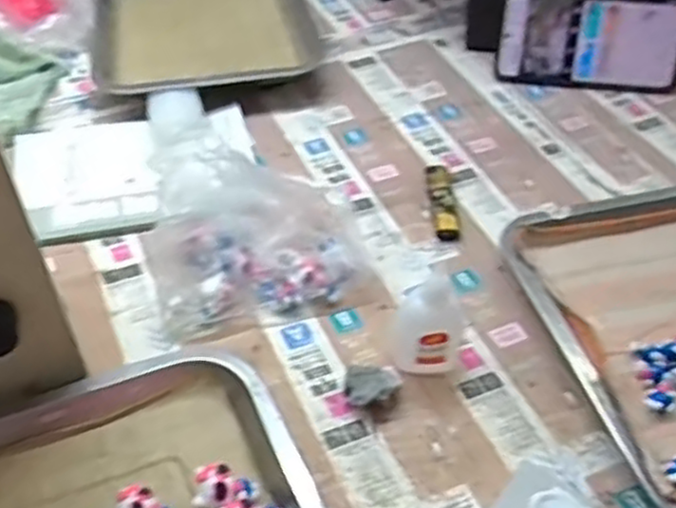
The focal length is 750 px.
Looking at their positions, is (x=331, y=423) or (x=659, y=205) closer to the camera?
(x=331, y=423)

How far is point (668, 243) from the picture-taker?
1.848ft

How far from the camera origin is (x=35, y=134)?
0.645 metres

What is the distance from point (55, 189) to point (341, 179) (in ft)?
0.754

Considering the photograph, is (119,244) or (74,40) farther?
(74,40)

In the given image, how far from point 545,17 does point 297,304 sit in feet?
1.150

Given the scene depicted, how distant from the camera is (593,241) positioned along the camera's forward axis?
0.556 metres

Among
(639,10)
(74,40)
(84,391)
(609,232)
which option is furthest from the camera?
(74,40)

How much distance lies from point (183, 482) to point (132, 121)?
1.176 feet

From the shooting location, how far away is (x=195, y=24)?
0.772 metres

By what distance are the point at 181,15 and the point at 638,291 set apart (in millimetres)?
519

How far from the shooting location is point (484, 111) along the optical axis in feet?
2.203

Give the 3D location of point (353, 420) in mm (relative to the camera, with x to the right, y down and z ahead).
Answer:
(10, 104, 459)

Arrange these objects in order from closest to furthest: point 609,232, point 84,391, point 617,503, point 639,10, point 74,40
point 617,503 < point 84,391 < point 609,232 < point 639,10 < point 74,40

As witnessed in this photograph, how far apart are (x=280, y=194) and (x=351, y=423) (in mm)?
167

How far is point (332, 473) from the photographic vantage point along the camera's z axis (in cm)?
43.6

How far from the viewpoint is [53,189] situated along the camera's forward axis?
1.946 feet

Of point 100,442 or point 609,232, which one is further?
point 609,232

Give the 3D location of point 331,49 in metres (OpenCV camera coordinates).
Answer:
(-0.007, -0.196, 0.742)

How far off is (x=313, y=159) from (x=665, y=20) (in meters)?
0.307

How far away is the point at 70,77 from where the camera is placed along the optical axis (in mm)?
717

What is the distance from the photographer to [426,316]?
46.0cm

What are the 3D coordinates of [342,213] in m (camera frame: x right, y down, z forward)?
(0.002, -0.028, 0.529)
